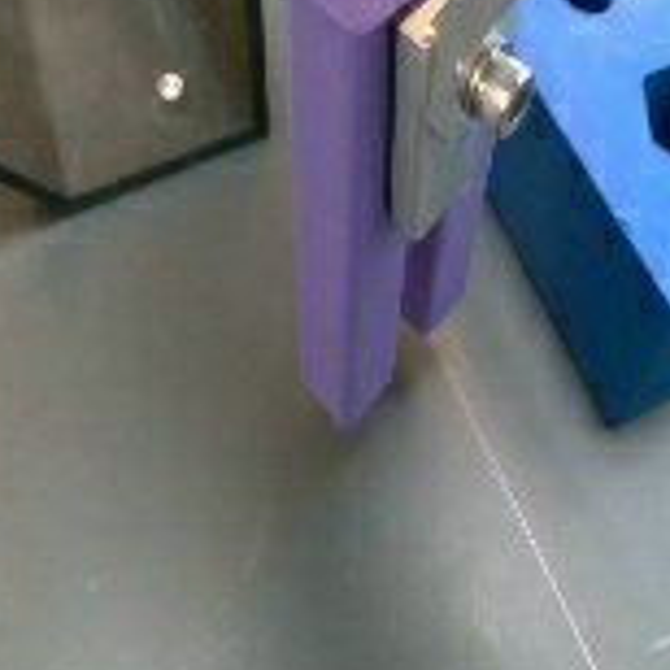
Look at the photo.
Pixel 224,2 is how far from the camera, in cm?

Pixel 224,2 sits about 24.8 centimetres away.

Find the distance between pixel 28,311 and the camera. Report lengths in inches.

It's about 9.0 inches away.

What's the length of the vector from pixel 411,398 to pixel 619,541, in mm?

Close to 70 millimetres.

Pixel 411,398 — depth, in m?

About 0.220 metres from the camera.

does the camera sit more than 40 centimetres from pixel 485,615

No.

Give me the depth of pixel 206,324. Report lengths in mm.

The camera is 229 millimetres from pixel 206,324.

